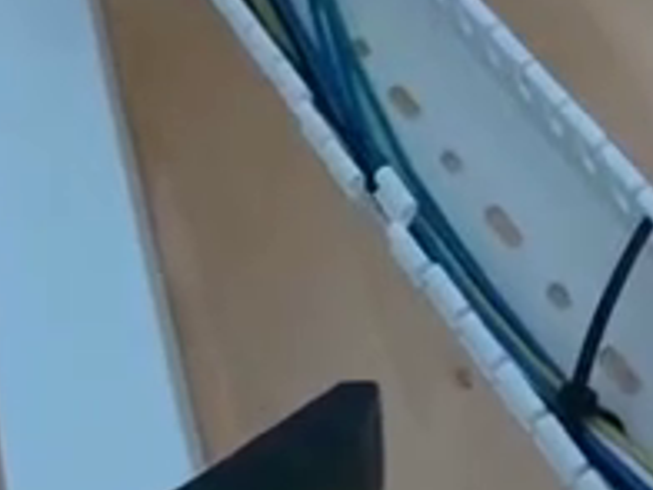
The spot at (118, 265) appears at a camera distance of 32.2cm.
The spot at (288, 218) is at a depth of 31.2cm.
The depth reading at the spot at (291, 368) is 29.3cm.
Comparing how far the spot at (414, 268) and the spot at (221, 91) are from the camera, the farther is the spot at (221, 91).
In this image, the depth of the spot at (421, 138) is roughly 30.6cm.
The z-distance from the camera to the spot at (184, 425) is 29.7cm.
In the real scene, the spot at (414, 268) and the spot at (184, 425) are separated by 7.3cm, point to point.
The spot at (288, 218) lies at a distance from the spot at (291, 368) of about 4.4cm.
